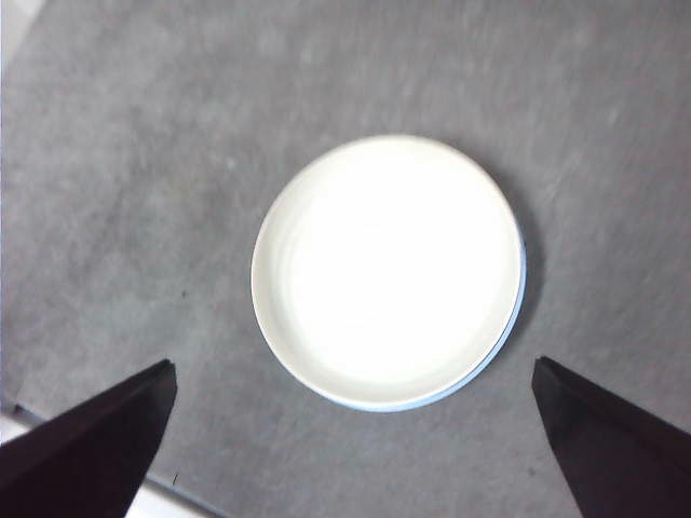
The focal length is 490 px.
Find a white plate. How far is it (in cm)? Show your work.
Position in the image: (390, 258)
Endpoints: (289, 371), (486, 174)
Size in pixels = sqrt((486 - 289)**2 + (371 - 174)**2) = 279 px
Physical size ~ 20.4 cm
Distance = focal length * physical size / size in pixels = 490 * 20.4 / 279 = 35.8 cm
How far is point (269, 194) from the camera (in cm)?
44.7
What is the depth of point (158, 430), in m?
0.11
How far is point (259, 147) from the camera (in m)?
0.47
